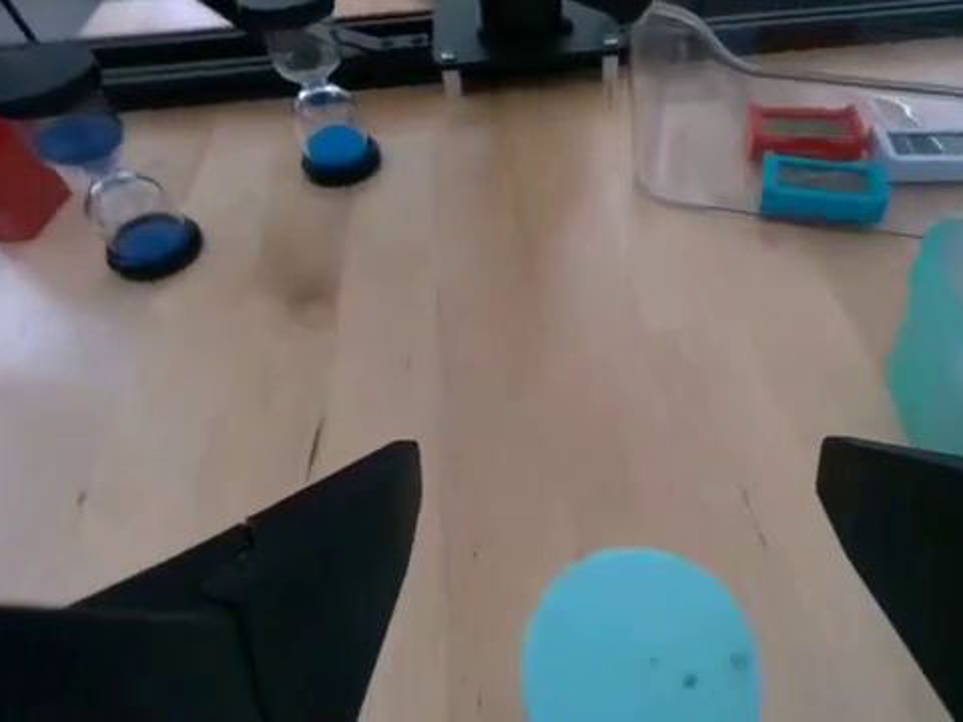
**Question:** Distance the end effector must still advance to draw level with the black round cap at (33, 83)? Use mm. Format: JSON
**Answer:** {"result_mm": 192}

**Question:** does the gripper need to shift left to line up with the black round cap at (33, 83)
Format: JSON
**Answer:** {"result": true}

